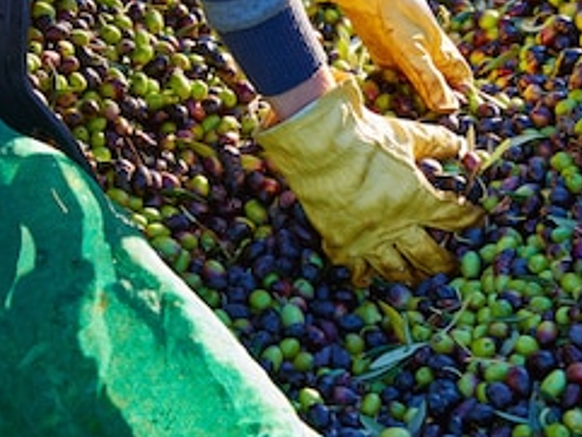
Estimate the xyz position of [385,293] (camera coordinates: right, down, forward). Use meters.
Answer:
(0.16, 0.13, 2.71)

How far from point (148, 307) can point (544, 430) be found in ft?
2.10

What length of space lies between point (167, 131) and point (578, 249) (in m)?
0.81

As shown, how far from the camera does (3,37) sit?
2746 mm

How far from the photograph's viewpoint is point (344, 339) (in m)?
2.67

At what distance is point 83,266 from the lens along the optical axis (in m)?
2.31

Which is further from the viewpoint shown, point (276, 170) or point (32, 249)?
point (276, 170)

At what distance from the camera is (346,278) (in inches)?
109

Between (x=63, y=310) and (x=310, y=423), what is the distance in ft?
1.42

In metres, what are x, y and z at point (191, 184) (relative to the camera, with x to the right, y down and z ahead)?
(-0.18, -0.06, 2.83)

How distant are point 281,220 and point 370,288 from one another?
20 cm

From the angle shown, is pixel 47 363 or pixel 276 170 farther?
pixel 276 170

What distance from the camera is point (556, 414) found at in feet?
7.94

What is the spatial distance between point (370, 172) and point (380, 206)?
62 mm

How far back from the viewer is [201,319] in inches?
88.7

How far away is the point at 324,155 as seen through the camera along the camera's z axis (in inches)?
103

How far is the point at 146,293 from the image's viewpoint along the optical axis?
2.28 meters

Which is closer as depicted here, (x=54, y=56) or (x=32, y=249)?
(x=32, y=249)

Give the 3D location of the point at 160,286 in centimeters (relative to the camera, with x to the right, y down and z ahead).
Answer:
(-19, 10, 229)

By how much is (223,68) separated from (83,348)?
3.22 ft

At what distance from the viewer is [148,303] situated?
227 centimetres
